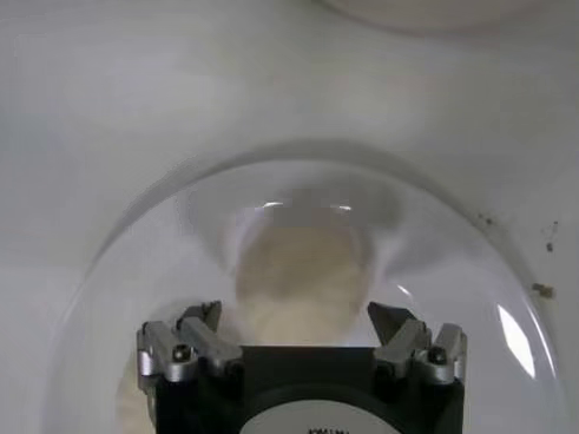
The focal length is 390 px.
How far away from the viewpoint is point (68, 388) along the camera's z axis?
0.771 ft

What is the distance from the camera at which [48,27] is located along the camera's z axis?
0.926 ft

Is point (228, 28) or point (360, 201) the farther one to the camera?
point (228, 28)

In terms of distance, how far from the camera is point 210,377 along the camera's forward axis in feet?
0.470

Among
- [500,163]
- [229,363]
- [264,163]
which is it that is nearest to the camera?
[229,363]

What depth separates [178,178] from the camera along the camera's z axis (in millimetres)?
270

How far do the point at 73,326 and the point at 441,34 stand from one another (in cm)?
31.8

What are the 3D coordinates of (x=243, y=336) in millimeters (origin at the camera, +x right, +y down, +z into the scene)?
(-31, 79, 254)

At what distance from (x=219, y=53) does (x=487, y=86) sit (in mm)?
193

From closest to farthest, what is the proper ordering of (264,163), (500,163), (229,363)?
(229,363) → (264,163) → (500,163)

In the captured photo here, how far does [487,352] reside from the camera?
9.85 inches

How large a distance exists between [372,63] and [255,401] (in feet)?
0.783

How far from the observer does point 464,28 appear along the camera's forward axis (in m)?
0.281

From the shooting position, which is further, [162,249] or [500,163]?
[500,163]

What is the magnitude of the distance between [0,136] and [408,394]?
1.023 ft

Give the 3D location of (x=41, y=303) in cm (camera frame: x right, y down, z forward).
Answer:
(-17.2, 6.0, 26.1)

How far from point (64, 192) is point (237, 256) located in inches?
5.27

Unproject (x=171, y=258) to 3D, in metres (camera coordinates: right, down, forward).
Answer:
(-0.077, 0.027, 0.249)

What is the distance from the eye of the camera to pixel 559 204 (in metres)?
0.269

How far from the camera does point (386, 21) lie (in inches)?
11.07

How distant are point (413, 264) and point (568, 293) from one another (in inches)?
4.29

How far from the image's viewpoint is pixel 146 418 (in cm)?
24.5
